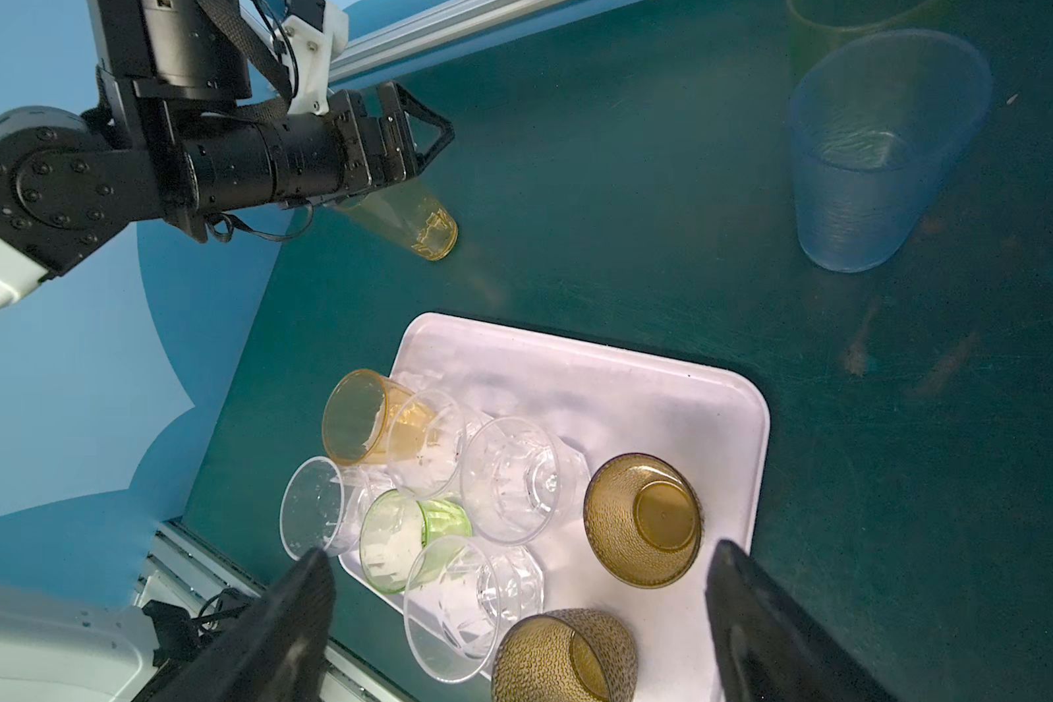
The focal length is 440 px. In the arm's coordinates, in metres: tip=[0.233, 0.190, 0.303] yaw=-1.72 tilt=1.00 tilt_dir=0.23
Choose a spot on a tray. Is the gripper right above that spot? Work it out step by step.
Tray: pixel (618, 401)
Where the gripper would land: (687, 543)
Error right in the picture ≈ -0.052 m
Error up in the picture ≈ 0.105 m
Picture right, in the arm's axes = (cos(yaw), sin(yaw)) = (cos(-1.72), sin(-1.72)) = (-0.149, -0.989)
Picture up, in the arm's axes = (-sin(yaw), cos(yaw)) = (0.989, -0.149)
Move = error right · picture right + error up · picture up = -0.052 · (-0.149, -0.989) + 0.105 · (0.989, -0.149) = (0.112, 0.036) m
Target = tip + move = (0.233, 0.190) + (0.112, 0.036) = (0.345, 0.226) m
Length of the move = √(0.112² + 0.036²) = 0.118 m
Lined up (within 0.02 m)? 0.118 ≥ 0.02, so no
